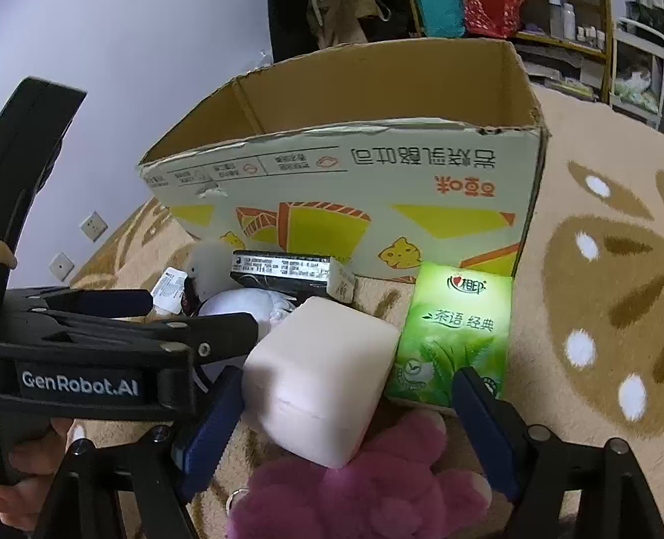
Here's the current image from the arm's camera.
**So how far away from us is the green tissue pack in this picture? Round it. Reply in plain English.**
It's about 13 cm away.

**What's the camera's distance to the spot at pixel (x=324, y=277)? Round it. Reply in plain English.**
16 cm or so.

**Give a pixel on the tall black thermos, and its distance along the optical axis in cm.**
I don't see the tall black thermos anywhere in the frame.

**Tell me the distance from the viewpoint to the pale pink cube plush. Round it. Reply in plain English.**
About 10 cm.

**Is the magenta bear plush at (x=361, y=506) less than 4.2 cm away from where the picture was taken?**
no

